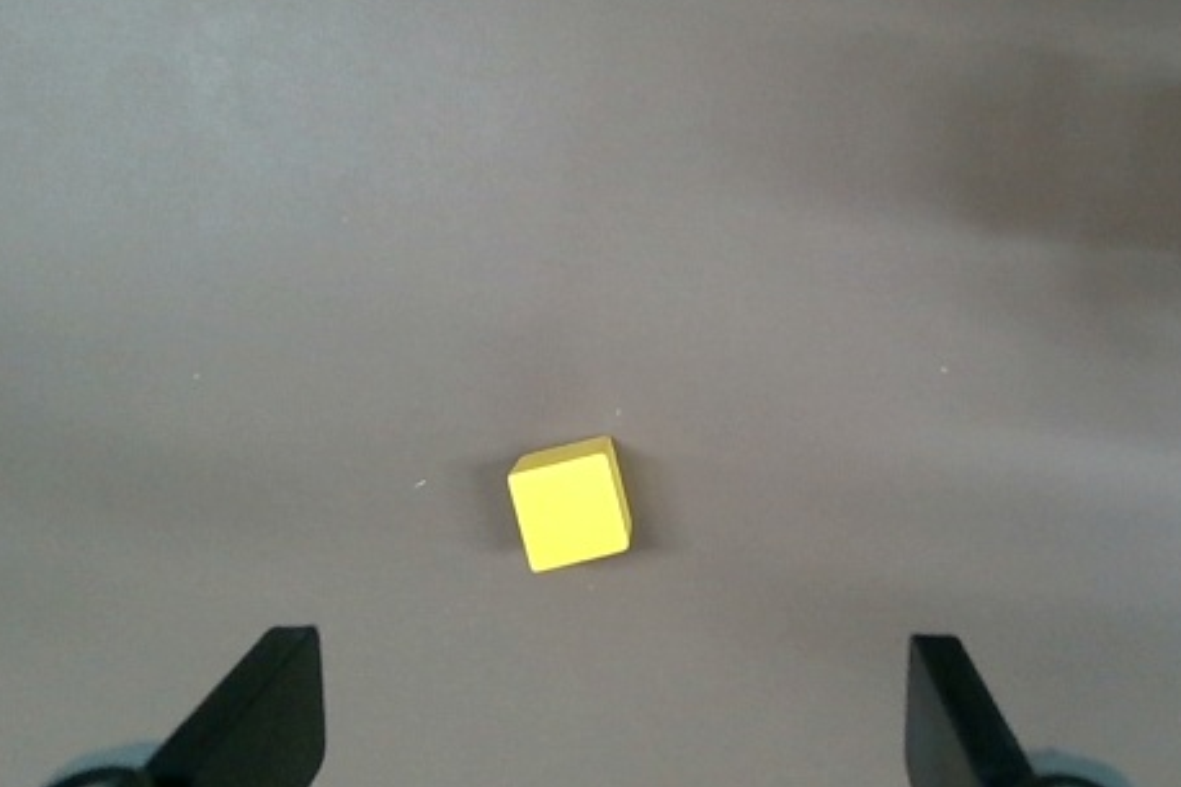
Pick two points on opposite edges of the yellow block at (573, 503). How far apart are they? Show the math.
Real span: about 5.1 cm
Edges: (519, 516), (622, 492)
Span in the image = sqrt((622 - 519)^2 + (516 - 492)^2) = 106 px
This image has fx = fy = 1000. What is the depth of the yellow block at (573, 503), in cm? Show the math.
Depth = focal length * real span / span in the image = 1000 * 5.1 / 106 = 48.1 cm
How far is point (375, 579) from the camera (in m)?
0.528
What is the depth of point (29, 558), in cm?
52.4
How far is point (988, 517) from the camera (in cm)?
53.1
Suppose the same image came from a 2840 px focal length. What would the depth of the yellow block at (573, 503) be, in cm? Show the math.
Depth = focal length * real span / span in the image = 2840 * 5.1 / 106 = 136.6 cm
